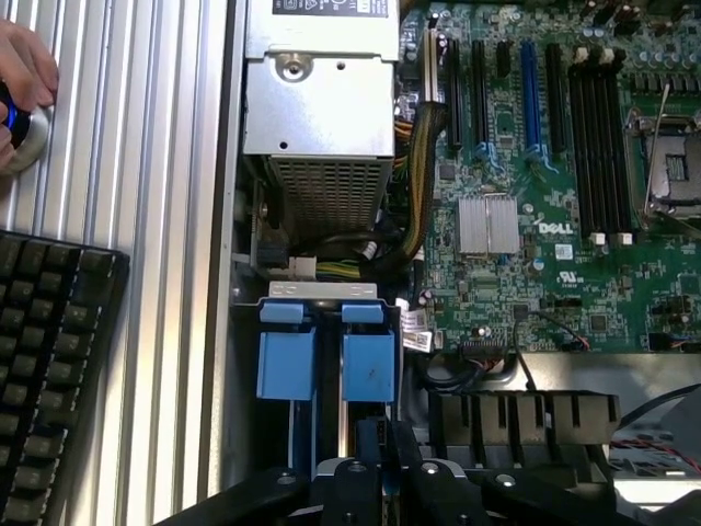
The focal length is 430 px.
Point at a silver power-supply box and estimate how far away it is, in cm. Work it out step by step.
Location: (322, 57)
Edge pixels: (245, 115), (392, 120)
Size in pixels = sqrt((392 - 245)^2 + (120 - 115)^2) = 147 px
Actual size: about 6.1 cm
Distance = focal length * actual size / size in pixels = 430 * 6.1 / 147 = 17.8 cm
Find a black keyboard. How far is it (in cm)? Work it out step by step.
Location: (61, 289)
Edge pixels: (64, 243), (64, 500)
Size in pixels = 500 - 243 = 257 px
Actual size: about 17.8 cm
Distance = focal length * actual size / size in pixels = 430 * 17.8 / 257 = 29.8 cm
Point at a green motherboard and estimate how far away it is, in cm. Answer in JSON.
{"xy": [619, 293], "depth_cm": 31.8}
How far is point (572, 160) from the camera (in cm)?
33.2
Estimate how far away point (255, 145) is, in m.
0.17
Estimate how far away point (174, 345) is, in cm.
32.8
